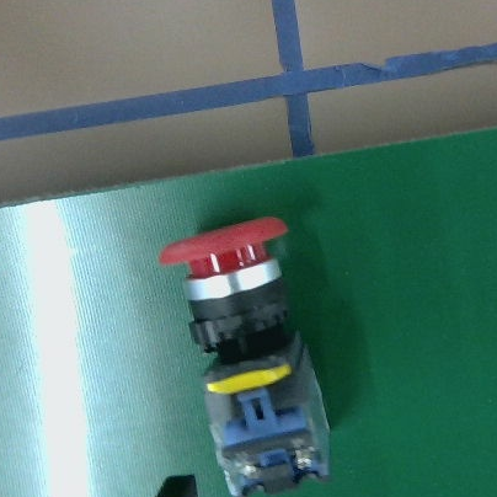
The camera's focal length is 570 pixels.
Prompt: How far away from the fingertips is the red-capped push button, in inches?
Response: roughly 2.0 inches

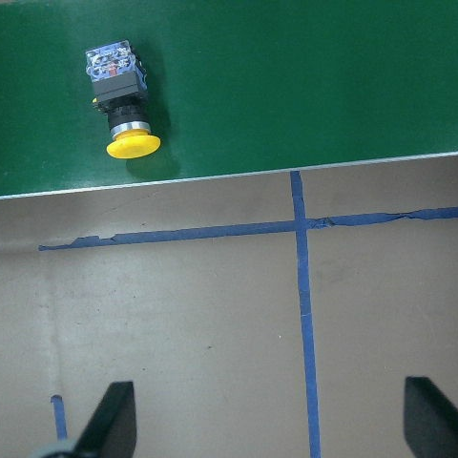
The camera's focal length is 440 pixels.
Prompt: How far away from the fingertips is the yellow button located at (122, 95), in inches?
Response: roughly 9.2 inches

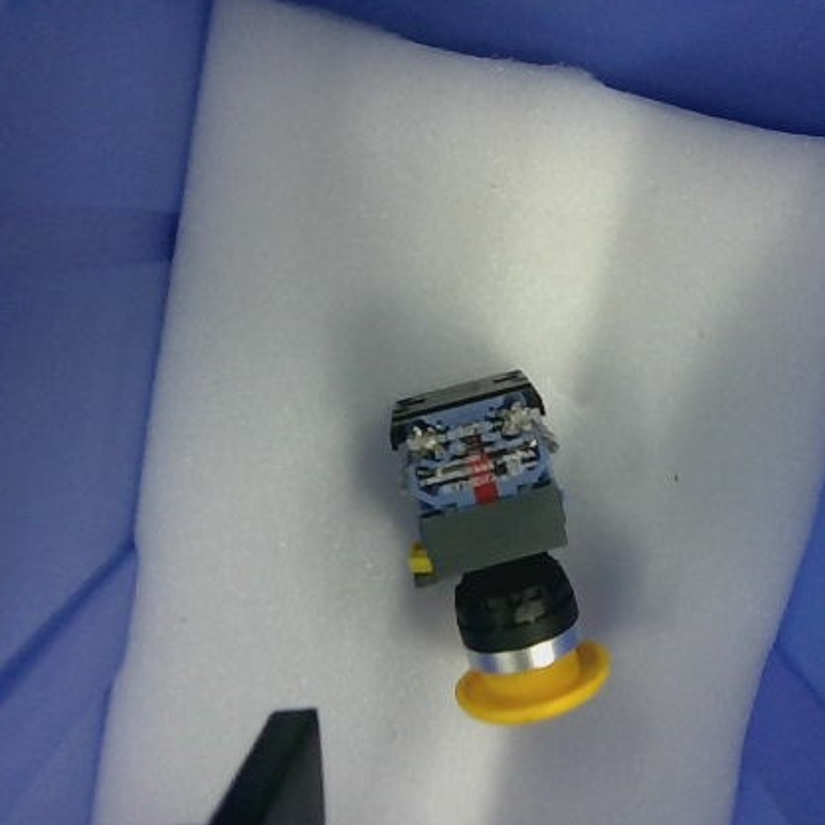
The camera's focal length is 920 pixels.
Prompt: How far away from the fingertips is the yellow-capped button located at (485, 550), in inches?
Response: roughly 2.2 inches

